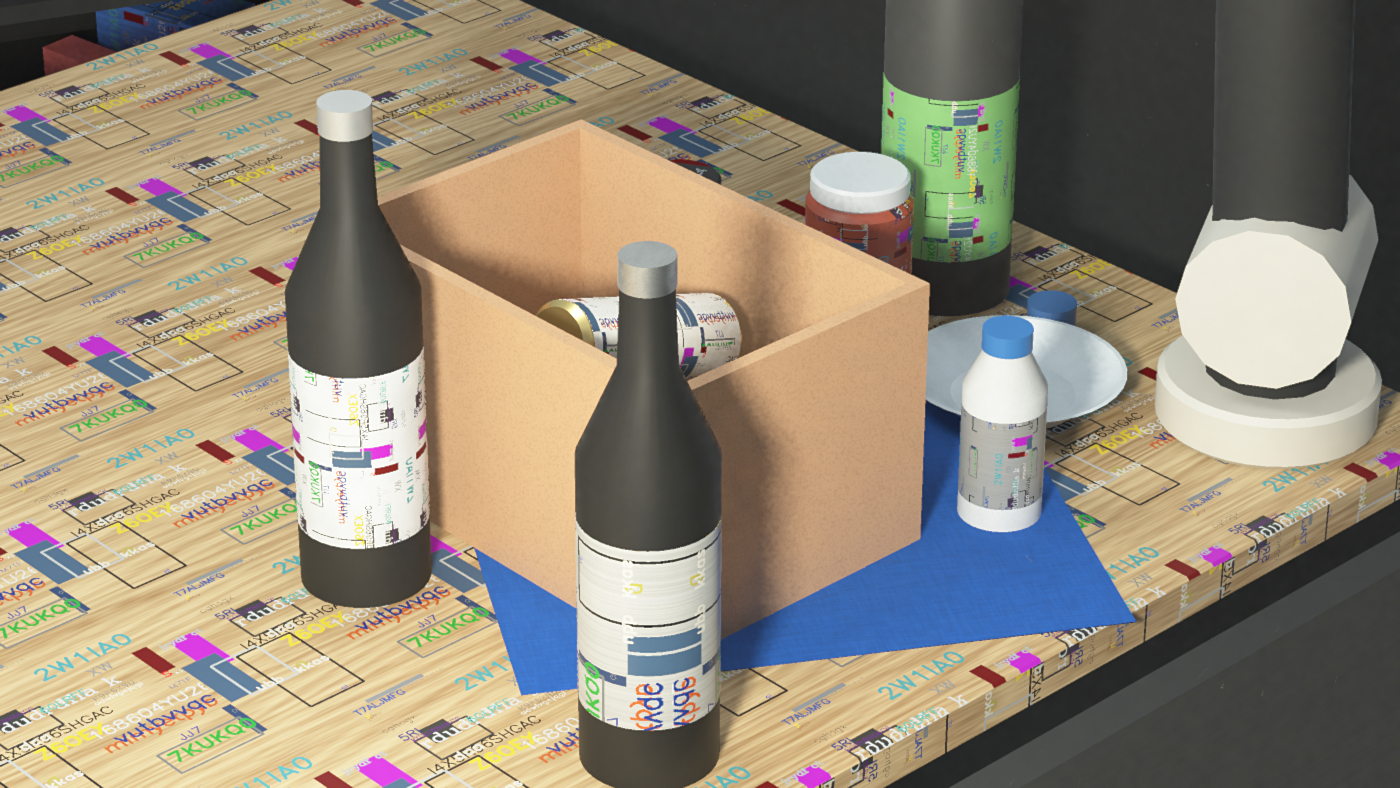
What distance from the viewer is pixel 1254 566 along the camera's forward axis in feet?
7.280

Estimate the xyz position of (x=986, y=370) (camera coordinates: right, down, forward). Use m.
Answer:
(0.167, -0.014, 2.179)

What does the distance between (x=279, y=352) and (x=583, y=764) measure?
0.510m

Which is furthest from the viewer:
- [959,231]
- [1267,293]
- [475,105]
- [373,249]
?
[475,105]

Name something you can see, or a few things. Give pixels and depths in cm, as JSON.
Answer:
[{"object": "bottle", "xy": [648, 551], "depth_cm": 191.1}]

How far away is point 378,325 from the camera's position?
6.751ft

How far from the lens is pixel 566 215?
7.638ft

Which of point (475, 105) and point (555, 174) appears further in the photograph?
point (475, 105)

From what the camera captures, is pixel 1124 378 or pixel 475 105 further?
pixel 475 105

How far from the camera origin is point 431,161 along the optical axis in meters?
2.660

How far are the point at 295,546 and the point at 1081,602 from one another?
1.514 feet

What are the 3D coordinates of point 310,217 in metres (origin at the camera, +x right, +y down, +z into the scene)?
(-0.269, -0.122, 2.581)

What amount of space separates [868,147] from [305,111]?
1.432 ft

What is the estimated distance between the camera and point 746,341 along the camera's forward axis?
7.400 ft

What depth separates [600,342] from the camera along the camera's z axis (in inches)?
83.86

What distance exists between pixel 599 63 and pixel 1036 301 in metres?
0.523

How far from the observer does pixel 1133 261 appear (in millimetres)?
2688

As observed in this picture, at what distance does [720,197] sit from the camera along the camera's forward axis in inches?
87.71
